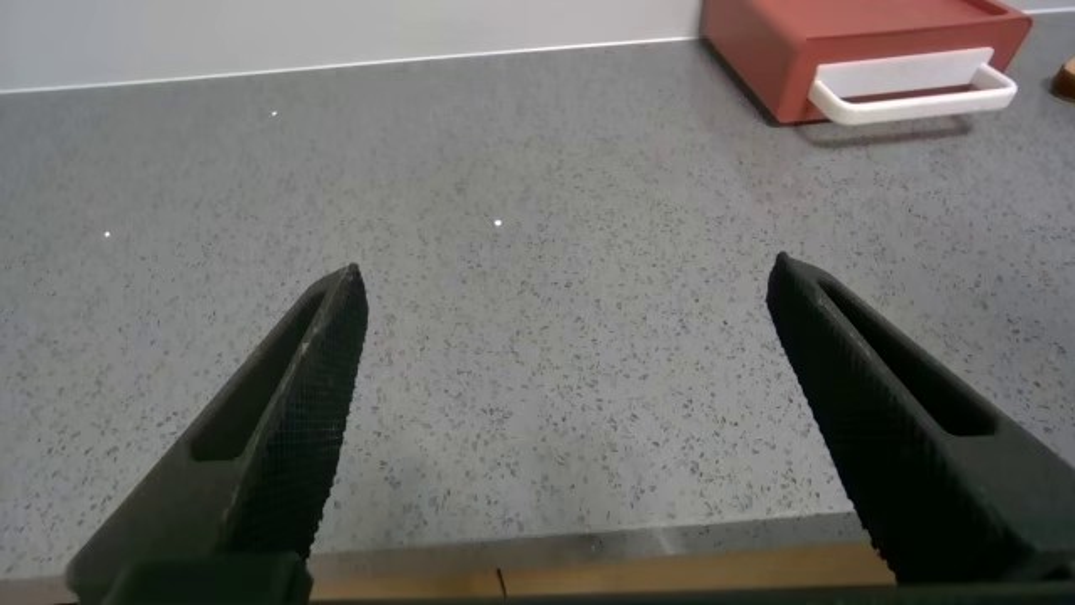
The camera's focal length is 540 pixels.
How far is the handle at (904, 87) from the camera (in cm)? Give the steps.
Actual size: about 15.9 cm
Edges: (810, 97), (1006, 77)
Size in the image = sqrt((1006 - 810)^2 + (97 - 77)^2) = 197 px
Depth = focal length * actual size / size in the image = 540 * 15.9 / 197 = 43.6 cm
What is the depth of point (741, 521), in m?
0.25
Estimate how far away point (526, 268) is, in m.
0.38
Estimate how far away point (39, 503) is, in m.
0.28
